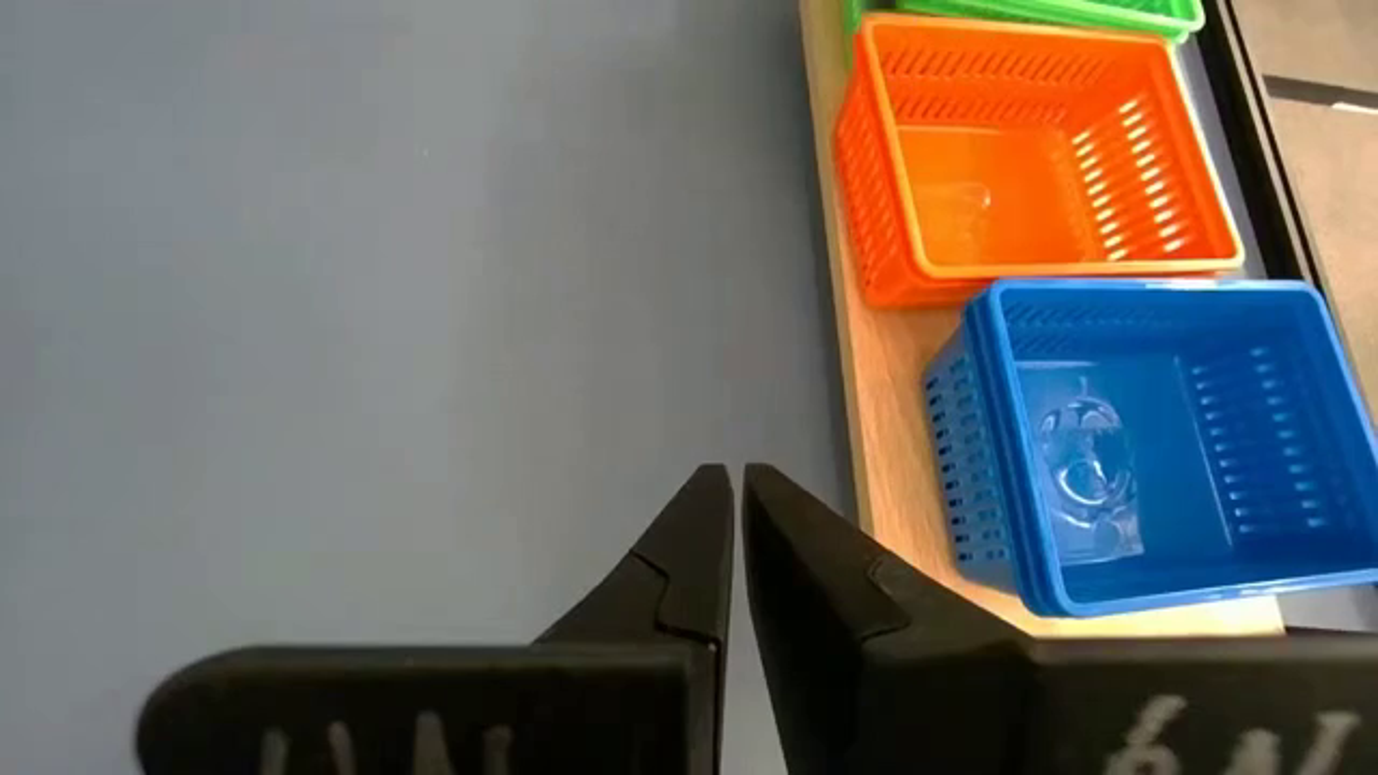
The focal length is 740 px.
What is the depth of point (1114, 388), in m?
0.321
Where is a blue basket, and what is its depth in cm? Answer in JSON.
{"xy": [1155, 448], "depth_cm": 31.5}
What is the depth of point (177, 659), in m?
0.254
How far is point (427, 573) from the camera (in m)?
0.282
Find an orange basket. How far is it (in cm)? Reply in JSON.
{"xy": [1025, 171], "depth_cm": 35.5}
